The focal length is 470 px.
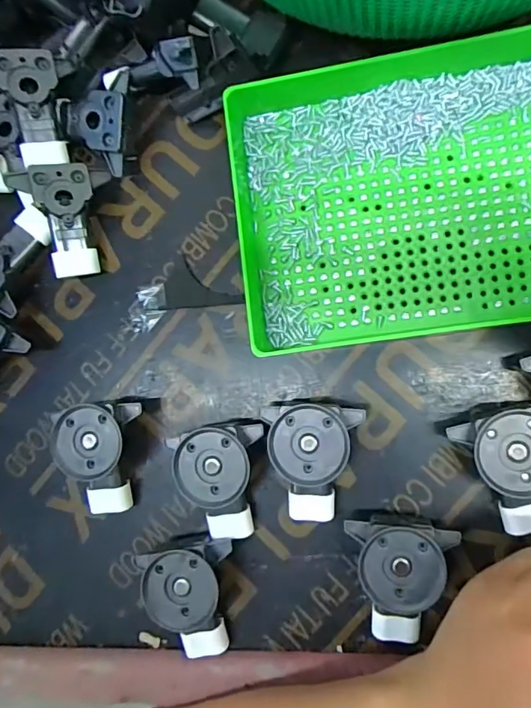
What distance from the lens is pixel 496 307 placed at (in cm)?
24.9

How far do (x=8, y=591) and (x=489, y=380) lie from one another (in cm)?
32.4

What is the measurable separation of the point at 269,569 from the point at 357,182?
0.752 ft

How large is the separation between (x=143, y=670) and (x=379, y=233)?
28.9 cm

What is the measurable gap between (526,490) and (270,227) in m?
0.19

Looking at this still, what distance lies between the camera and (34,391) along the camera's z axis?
0.31 m

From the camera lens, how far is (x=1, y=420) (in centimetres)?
32.0

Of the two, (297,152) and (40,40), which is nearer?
(297,152)

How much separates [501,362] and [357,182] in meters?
0.13

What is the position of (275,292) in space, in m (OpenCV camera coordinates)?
(0.006, -0.036, 0.272)

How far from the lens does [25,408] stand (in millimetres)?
317

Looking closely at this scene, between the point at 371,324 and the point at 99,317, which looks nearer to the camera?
the point at 371,324

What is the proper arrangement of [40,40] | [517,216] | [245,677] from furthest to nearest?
[40,40] → [245,677] → [517,216]

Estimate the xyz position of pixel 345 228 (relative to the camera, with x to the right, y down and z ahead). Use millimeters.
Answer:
(46, -72, 266)

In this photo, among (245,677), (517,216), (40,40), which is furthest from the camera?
(40,40)

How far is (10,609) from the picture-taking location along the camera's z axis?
0.32 meters

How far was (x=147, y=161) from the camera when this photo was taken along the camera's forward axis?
304 mm

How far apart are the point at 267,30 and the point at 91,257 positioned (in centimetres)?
17.1

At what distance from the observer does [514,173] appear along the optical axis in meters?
0.25

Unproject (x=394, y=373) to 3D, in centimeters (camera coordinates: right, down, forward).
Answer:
(7.5, 1.1, 27.4)

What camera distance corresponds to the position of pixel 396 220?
0.852ft

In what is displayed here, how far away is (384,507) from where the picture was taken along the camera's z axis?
27.2cm
